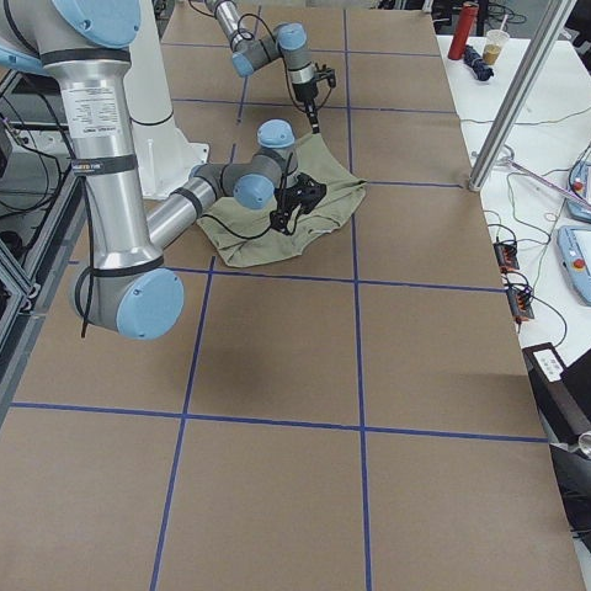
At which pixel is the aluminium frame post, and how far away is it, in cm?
(554, 20), 101.5 cm
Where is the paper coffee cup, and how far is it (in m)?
(496, 40), 2.010 m
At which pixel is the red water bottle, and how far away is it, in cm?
(463, 31), 197.4 cm
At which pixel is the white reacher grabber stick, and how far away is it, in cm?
(571, 197), 152.8 cm
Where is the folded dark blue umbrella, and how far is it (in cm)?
(472, 58), 203.2 cm
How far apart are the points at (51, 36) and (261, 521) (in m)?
0.880
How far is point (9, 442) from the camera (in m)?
0.985
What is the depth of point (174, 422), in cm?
101.0
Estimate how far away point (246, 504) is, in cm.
91.6
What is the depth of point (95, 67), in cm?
59.3
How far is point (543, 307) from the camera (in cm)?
130.6
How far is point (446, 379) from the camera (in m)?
1.073
